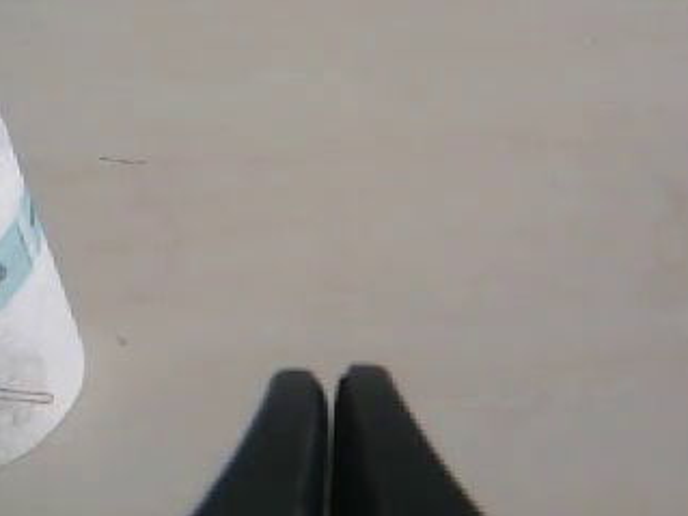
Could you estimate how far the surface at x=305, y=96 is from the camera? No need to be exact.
50 cm or so.
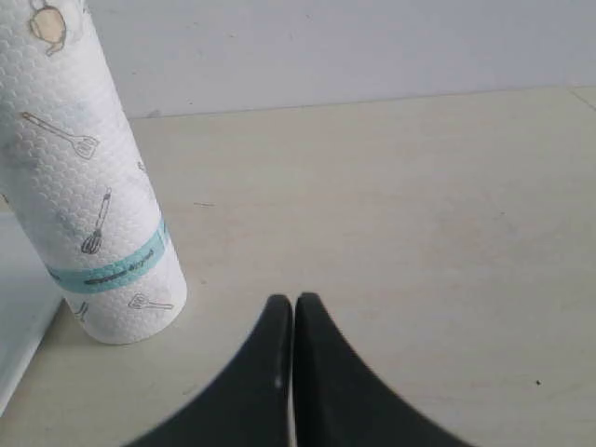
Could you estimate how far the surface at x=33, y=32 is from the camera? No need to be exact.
21 cm or so.
